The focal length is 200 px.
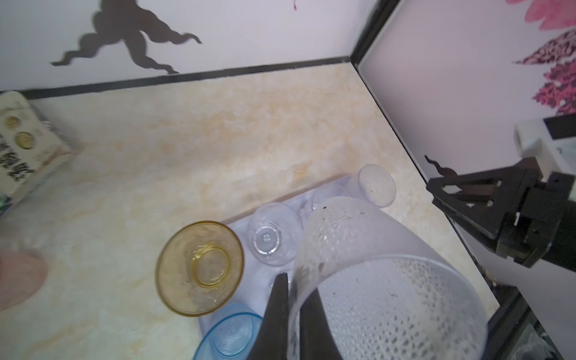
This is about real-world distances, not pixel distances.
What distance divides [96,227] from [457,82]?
767 mm

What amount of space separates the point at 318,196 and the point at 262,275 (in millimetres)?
176

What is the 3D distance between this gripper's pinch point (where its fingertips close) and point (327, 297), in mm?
35

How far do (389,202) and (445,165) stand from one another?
327 mm

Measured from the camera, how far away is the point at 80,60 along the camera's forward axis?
370 mm

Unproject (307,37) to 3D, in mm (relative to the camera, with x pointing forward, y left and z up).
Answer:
(556, -44, 346)

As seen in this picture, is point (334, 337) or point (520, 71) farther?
point (520, 71)

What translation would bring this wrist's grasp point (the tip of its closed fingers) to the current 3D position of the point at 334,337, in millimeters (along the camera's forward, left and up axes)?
(13, -23, -32)

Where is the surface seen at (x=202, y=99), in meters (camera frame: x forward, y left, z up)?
(0.440, 0.194, 0.147)

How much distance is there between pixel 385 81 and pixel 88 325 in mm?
812

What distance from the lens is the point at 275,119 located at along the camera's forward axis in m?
0.47

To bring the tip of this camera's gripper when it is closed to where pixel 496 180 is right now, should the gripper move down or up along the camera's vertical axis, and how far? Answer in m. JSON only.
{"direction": "up", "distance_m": 0.042}

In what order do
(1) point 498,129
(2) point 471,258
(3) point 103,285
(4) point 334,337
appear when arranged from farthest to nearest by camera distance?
(2) point 471,258 > (1) point 498,129 > (3) point 103,285 > (4) point 334,337

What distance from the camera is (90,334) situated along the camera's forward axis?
26.2cm

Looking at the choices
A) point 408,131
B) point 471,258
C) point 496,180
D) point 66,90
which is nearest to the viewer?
point 496,180

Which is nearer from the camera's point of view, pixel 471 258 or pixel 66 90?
pixel 66 90

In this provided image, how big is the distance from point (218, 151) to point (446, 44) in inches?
22.67

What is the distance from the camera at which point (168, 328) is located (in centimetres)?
28.5

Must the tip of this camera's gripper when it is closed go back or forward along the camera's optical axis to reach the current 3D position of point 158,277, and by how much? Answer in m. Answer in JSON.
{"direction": "forward", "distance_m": 0.098}

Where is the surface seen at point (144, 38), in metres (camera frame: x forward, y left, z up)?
(0.389, 0.285, 0.239)

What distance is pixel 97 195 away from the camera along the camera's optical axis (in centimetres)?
32.0

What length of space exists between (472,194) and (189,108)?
0.49 m

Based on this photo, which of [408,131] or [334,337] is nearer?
[334,337]

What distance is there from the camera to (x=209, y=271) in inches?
12.64

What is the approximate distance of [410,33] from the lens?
1.762 ft

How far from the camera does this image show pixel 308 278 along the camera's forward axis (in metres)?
0.07

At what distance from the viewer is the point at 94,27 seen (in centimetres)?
34.4
